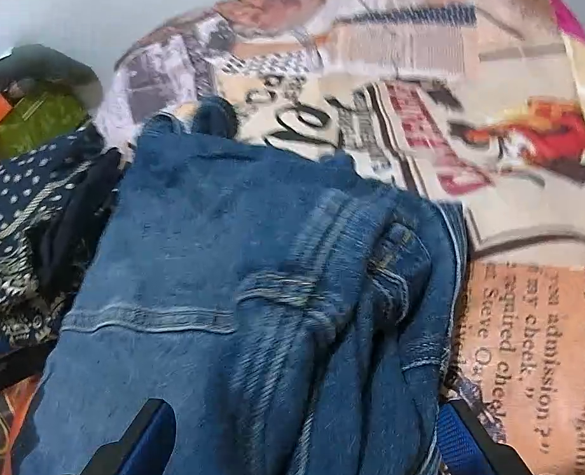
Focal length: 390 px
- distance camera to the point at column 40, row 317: 29 cm
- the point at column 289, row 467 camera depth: 11 cm
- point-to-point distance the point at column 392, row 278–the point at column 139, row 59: 59 cm
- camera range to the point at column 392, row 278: 15 cm
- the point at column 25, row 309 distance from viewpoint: 29 cm
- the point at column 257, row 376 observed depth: 12 cm
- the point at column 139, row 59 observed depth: 56 cm
